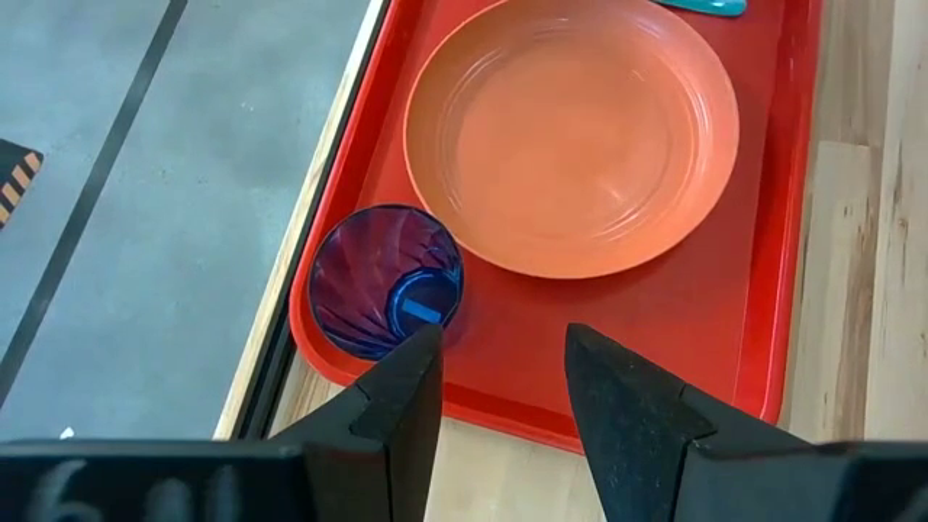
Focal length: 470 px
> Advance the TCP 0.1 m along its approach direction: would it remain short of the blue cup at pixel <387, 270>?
Yep.
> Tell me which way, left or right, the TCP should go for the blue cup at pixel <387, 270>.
Left.
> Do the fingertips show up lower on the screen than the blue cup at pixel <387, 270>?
Yep.
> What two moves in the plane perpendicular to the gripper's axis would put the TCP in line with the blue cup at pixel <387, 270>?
Left by 7.0 cm, down by 6.6 cm.
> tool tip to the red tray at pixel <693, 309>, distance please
Approximately 28.1 cm.
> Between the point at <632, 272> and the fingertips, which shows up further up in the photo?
The point at <632, 272>.
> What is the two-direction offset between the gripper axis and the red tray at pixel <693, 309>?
Right by 15.5 cm, down by 9.2 cm.
